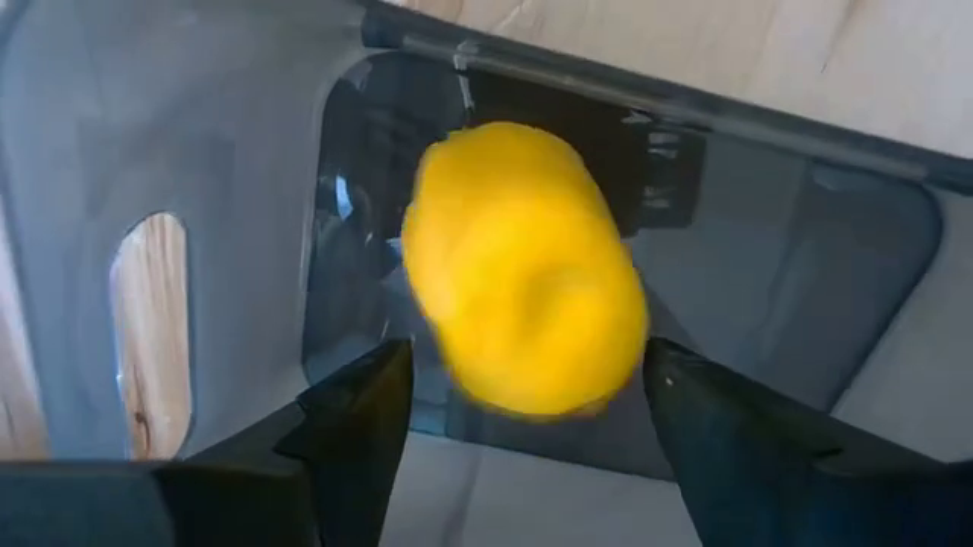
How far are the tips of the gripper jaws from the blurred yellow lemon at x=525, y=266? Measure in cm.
Around 2.6 cm to the blurred yellow lemon at x=525, y=266.
